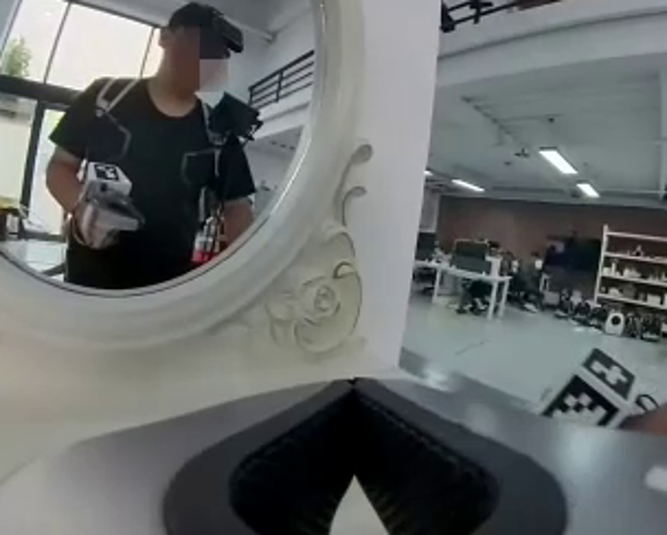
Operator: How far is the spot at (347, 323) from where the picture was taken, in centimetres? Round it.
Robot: Somewhere near 50 centimetres.
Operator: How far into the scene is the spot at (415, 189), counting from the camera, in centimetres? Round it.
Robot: Its depth is about 60 centimetres.
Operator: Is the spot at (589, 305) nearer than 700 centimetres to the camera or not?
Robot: Yes.
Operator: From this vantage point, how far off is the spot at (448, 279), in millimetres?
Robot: Around 5500 millimetres.
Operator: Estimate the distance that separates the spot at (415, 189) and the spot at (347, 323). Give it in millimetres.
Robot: Estimated: 287 millimetres.
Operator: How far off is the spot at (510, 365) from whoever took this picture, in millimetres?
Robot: Its depth is about 3254 millimetres.
